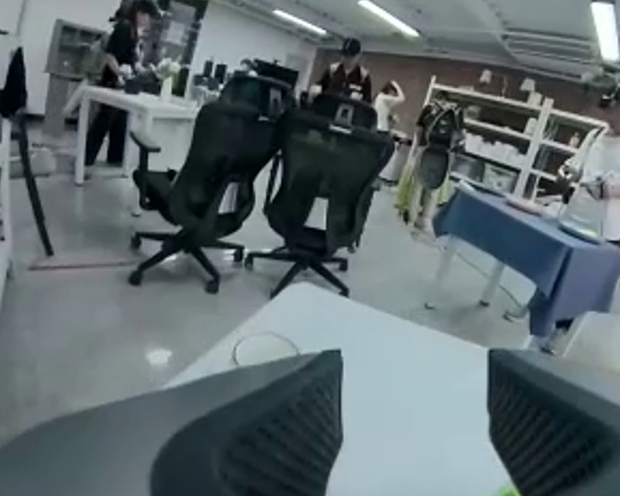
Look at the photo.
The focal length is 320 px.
### What's the depth of the spot at pixel (344,18) in this frame? Round it. Tell me briefly.
5.2 metres or so.

### What's the distance to the spot at pixel (226,269) from the camera position? Round it. Tell me briefly.
2.0 metres from the camera.

### Is it the case that the spot at pixel (410,267) is closer to the camera than the spot at pixel (558,226)? Answer yes or no.
no

### Which is the far one, the spot at pixel (599,250) or the spot at pixel (417,1)? Tell me briefly.
The farther one is the spot at pixel (417,1).

